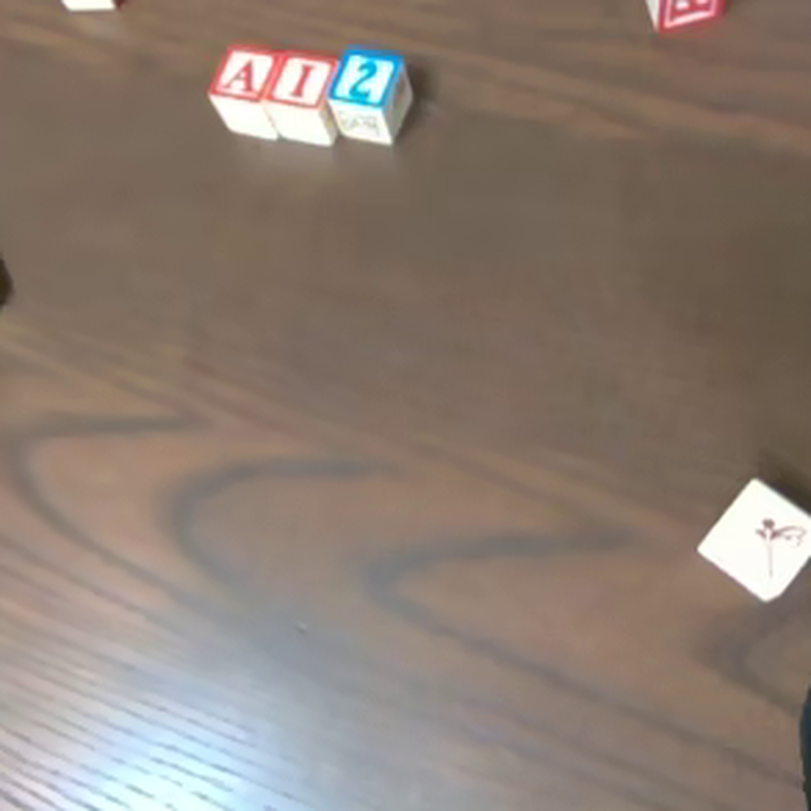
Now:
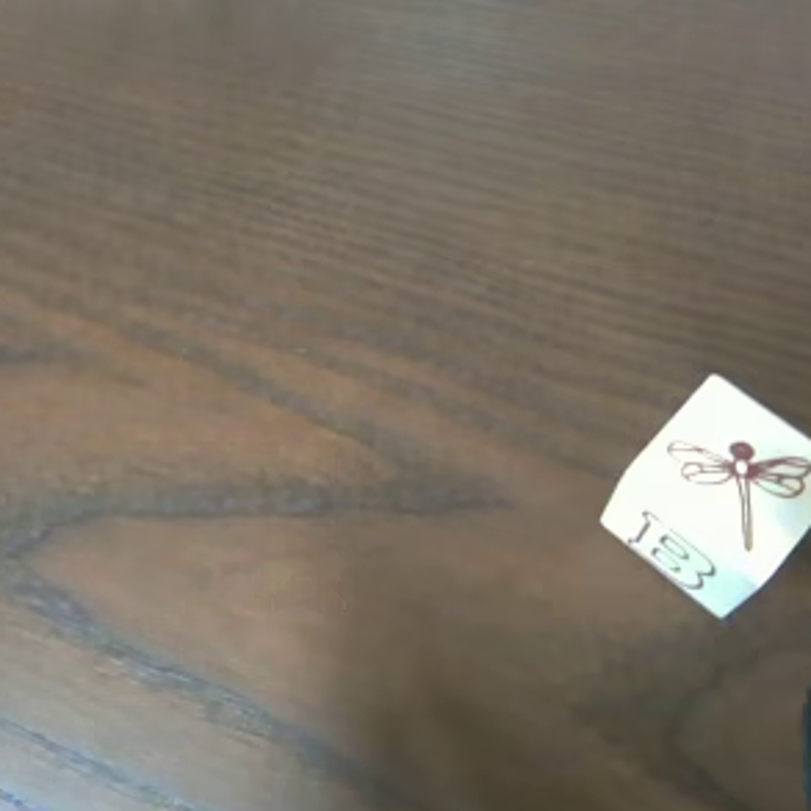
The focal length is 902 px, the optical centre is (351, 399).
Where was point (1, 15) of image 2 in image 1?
[288, 224]
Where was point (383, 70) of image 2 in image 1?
[545, 250]
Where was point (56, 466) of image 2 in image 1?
[391, 532]
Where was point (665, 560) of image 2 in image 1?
[734, 572]
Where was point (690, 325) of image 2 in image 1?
[746, 427]
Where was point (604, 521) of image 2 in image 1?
[700, 550]
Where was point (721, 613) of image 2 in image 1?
[764, 599]
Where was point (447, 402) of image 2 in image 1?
[606, 481]
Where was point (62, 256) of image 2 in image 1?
[366, 400]
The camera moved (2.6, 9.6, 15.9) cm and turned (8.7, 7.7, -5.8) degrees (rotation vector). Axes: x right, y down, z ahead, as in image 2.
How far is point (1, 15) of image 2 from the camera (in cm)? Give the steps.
In image 1: (288, 224)
Lens distortion: small
Without the rotation = (288, 224) rotated by (-8.7, -7.7, 5.8) degrees = (178, 350)
Disparity in y = 350 − 15 = 335 px
Pixels from centre = 350 − 399 = -49 px
Depth = (focal length × move down − pixels from centre × move ahead) ÷ disparity = (902 × 9.6 − (-49) × 15.9) ÷ 335 = (8659.2 − (-779.1)) ÷ 335 = 9438.3 ÷ 335 = 28.2 cm
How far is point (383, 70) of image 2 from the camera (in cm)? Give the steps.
In image 1: (545, 250)
Lens distortion: small
Without the rotation = (545, 250) rotated by (-8.7, -7.7, 5.8) degrees = (426, 403)
Disparity in y = 403 − 70 = 333 px
Pixels from centre = 403 − 399 = 4 px
Depth = (focal length × move down − pixels from centre × move ahead) ÷ disparity = (902 × 9.6 − 4 × 15.9) ÷ 333 = (8659.2 − 63.6) ÷ 333 = 8595.6 ÷ 333 = 25.8 cm
